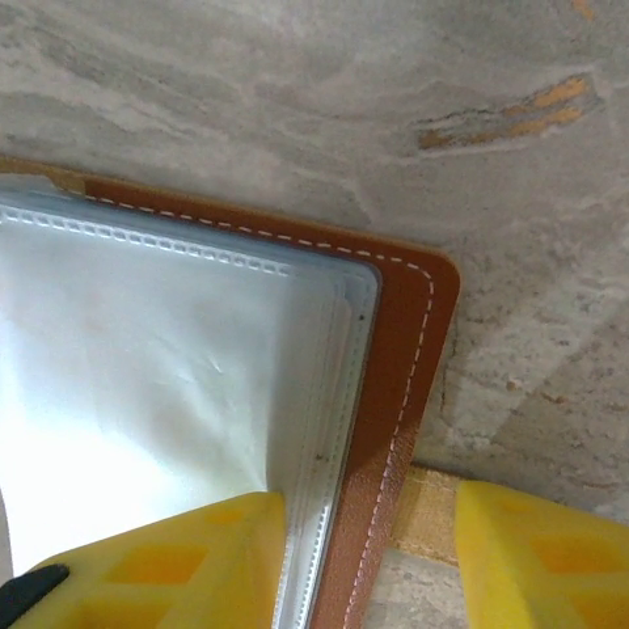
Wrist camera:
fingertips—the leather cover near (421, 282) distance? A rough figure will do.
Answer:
0.04m
